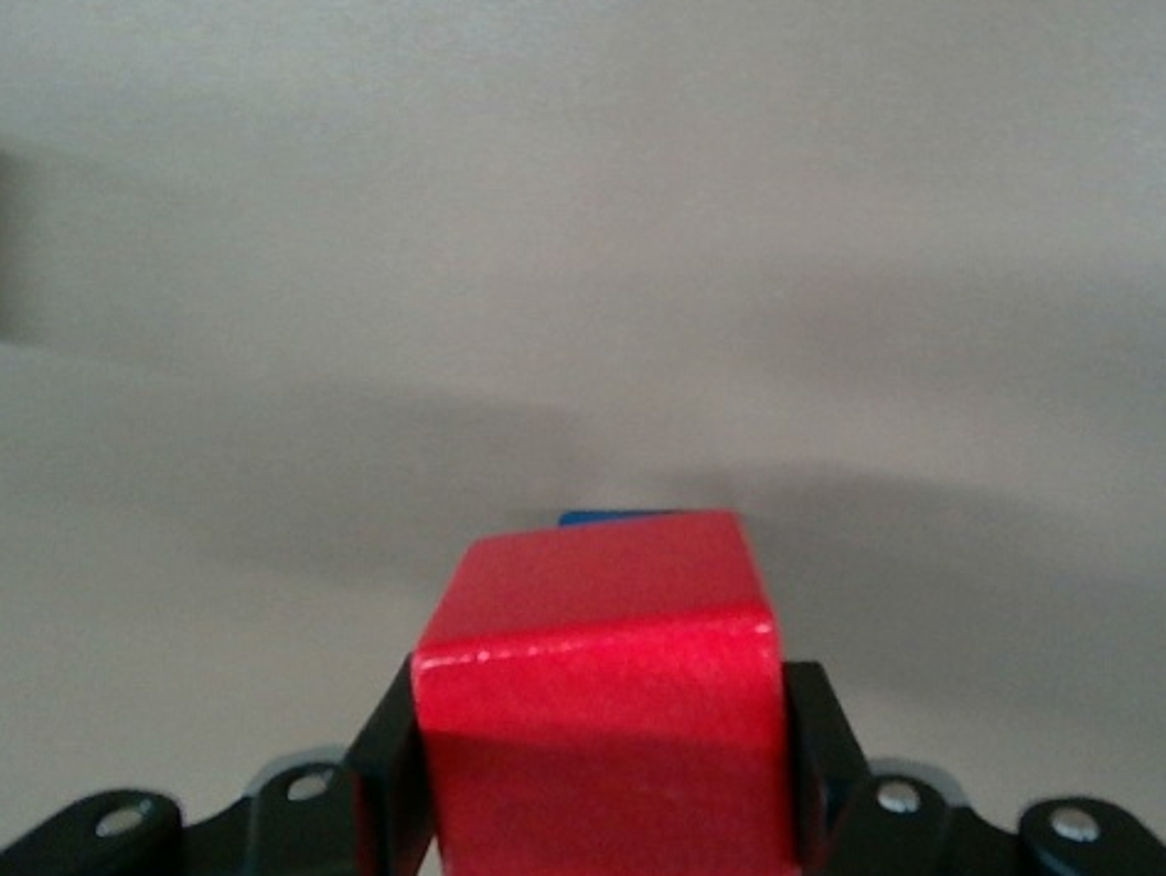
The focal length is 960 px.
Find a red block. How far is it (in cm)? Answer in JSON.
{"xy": [598, 663], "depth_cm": 13.3}
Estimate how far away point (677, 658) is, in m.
0.13
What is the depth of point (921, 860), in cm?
10.2
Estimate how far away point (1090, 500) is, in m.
0.25
